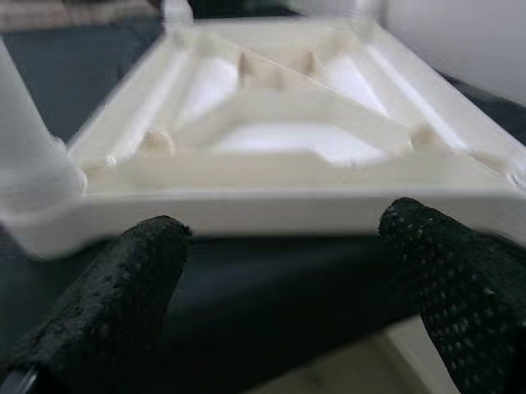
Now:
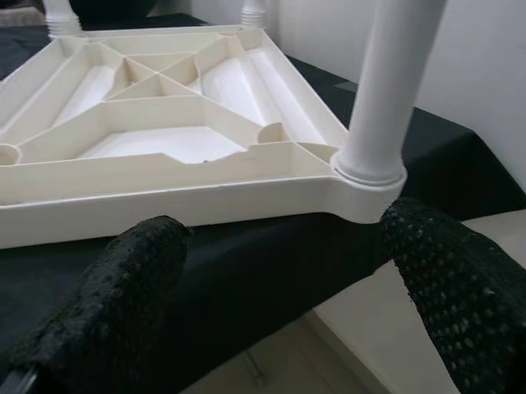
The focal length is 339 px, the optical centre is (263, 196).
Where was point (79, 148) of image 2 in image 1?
[211, 137]
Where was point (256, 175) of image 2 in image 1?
[406, 180]
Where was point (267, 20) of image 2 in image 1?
[380, 13]
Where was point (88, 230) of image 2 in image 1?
[243, 224]
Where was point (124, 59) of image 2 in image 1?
[242, 51]
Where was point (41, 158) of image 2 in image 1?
[182, 146]
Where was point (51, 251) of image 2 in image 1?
[205, 241]
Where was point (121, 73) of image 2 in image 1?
[240, 64]
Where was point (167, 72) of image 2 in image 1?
[288, 65]
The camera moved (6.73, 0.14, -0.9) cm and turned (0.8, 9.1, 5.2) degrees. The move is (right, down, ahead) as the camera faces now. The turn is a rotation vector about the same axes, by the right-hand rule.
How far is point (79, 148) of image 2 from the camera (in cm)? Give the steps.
Same point in image 1: (211, 137)
Lens distortion: small
With the camera's turn undone = (211, 137) rotated by (-0.8, -9.1, -5.2) degrees = (149, 147)
Shift in x = 149 − 79 = 70 px
Pixels from centre = 149 − 263 = -114 px
Depth = (focal length × move right − pixels from centre × move ahead) / shift = (339 × 6.73 − (-114) × (-0.9)) / 70 = (2281.47 − 102.6) / 70 = 2178.87 / 70 = 31.1 cm
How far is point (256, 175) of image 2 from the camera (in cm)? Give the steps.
Same point in image 1: (406, 180)
Lens distortion: small
With the camera's turn undone = (406, 180) rotated by (-0.8, -9.1, -5.2) degrees = (344, 176)
Shift in x = 344 − 256 = 88 px
Pixels from centre = 344 − 263 = 81 px
Depth = (focal length × move right − pixels from centre × move ahead) / shift = (339 × 6.73 − 81 × (-0.9)) / 88 = (2281.47 − (-72.9)) / 88 = 2354.37 / 88 = 26.8 cm
